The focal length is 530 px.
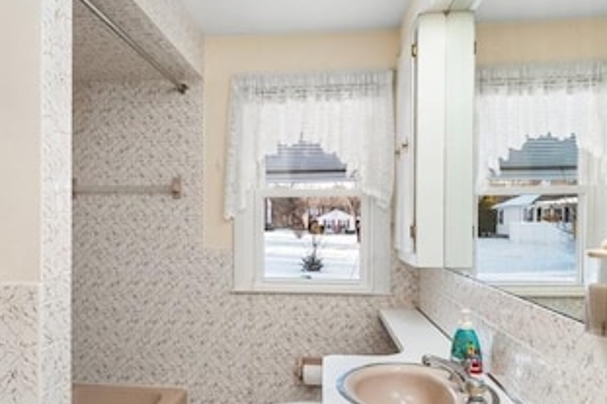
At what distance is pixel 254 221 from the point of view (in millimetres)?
3014

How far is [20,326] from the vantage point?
4.30ft

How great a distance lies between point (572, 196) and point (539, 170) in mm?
183

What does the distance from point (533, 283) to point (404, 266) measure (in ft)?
4.74

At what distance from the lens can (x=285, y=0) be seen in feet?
8.53

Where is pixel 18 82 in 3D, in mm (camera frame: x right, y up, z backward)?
(-756, 312, -1352)

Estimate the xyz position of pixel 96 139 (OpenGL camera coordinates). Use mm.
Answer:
(-1225, 361, -3030)

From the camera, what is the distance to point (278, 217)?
3.04 metres

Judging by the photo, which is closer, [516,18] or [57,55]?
[57,55]

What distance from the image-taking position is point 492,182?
188 centimetres

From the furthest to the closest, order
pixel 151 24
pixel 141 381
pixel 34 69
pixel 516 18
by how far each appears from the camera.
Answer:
pixel 141 381 > pixel 151 24 > pixel 516 18 > pixel 34 69

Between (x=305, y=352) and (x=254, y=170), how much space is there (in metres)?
1.05

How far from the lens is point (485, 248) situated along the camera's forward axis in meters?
1.96

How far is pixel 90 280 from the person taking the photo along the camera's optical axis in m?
2.97

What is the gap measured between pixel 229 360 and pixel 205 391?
0.75ft

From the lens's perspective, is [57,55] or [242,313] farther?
[242,313]

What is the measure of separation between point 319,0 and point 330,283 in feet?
4.84

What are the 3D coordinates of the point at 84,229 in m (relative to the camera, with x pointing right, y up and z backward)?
(-1.30, -0.16, -3.01)

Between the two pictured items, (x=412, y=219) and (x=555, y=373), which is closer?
(x=555, y=373)

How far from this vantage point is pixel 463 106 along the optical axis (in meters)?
2.19

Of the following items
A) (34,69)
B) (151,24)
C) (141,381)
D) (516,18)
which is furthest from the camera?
(141,381)

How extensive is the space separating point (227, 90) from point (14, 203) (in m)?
1.82

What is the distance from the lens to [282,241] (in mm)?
3043
